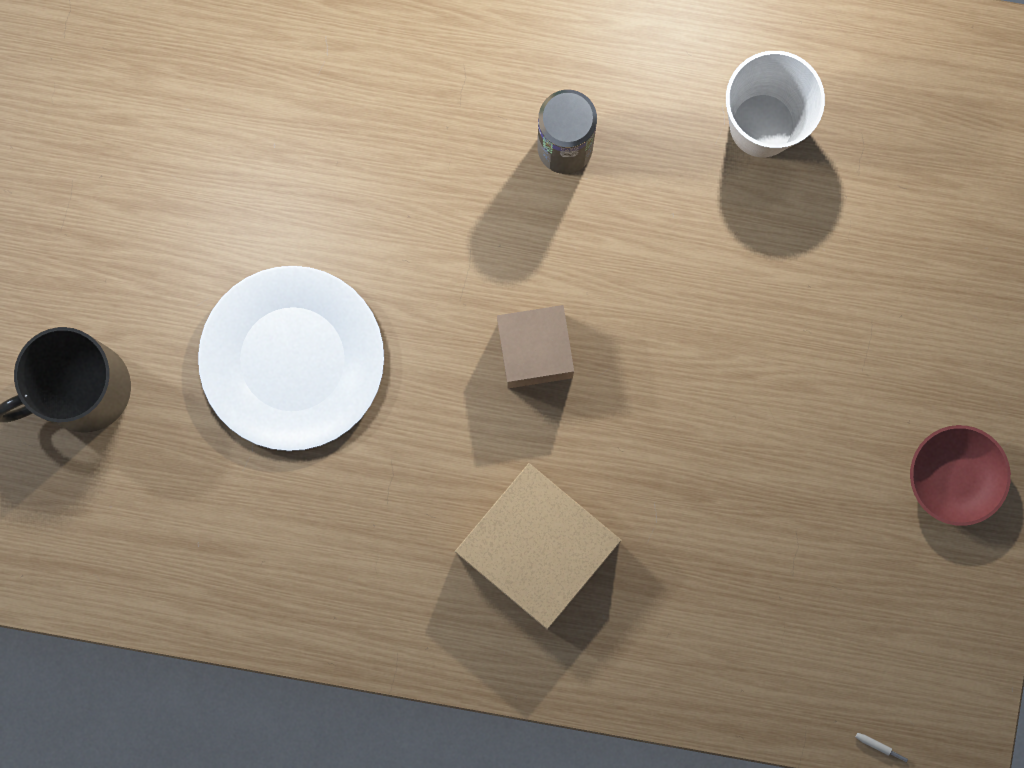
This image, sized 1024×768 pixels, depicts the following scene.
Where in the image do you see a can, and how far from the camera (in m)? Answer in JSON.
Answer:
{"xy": [566, 131], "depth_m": 2.052}

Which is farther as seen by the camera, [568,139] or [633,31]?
[633,31]

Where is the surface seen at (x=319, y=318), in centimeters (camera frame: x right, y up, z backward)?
(-18.3, 6.2, -216.7)

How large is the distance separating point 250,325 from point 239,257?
6.7 centimetres

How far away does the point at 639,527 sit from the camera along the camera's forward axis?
2.150 metres

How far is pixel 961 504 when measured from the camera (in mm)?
2146

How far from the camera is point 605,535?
2100mm

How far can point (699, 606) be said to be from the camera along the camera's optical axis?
84.34 inches

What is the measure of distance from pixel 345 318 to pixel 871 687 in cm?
60.3

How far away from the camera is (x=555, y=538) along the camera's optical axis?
6.890ft

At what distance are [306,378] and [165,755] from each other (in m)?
0.926

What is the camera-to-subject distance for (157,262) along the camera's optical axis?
7.144ft

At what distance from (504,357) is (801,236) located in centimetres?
31.4

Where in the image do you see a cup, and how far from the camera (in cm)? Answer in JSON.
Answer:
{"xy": [773, 102], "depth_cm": 218.6}

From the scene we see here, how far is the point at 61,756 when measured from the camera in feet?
9.562

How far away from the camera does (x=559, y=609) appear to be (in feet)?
6.868

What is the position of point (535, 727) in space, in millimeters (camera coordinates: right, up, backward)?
(30, -438, -2915)
